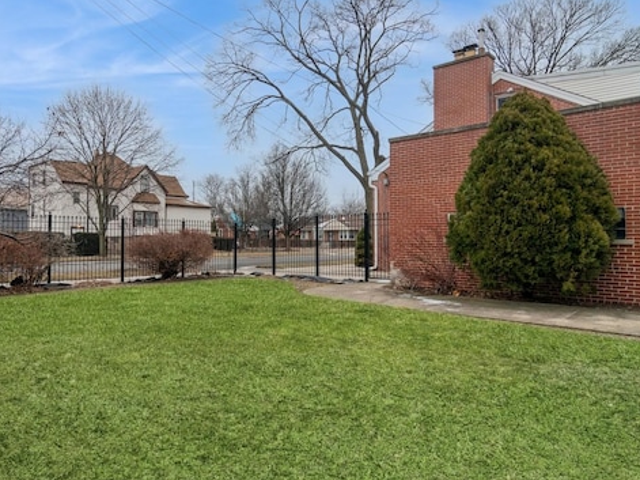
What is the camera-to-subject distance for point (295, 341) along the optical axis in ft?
17.0

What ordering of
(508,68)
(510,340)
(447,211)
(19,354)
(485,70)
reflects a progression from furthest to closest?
(508,68), (485,70), (447,211), (510,340), (19,354)

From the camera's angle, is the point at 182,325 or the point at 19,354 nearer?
the point at 19,354

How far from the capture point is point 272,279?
11893mm

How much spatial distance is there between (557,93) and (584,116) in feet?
25.8

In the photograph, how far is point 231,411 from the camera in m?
3.25

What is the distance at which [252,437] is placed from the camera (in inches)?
113

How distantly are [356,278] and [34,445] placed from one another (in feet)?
35.2

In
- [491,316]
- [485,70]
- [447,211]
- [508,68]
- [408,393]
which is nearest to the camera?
[408,393]

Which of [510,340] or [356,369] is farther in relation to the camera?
[510,340]

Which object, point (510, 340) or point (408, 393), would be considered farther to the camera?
point (510, 340)

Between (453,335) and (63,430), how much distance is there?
14.0 feet

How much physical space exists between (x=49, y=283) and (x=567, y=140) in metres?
10.7

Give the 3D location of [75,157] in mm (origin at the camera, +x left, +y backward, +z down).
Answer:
(15206, -27852, -5138)

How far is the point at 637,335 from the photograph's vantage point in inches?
229

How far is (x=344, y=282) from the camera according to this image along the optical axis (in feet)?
38.1

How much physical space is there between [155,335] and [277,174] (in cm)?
4114

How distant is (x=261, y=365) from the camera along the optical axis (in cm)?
431

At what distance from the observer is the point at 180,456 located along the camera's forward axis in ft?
8.51

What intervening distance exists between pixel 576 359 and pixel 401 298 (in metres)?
4.22

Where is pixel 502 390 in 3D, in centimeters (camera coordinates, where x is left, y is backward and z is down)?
(-143, -381, 120)

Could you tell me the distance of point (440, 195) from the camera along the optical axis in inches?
396

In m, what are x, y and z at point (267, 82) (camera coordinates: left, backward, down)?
(2.79, -24.14, -8.09)
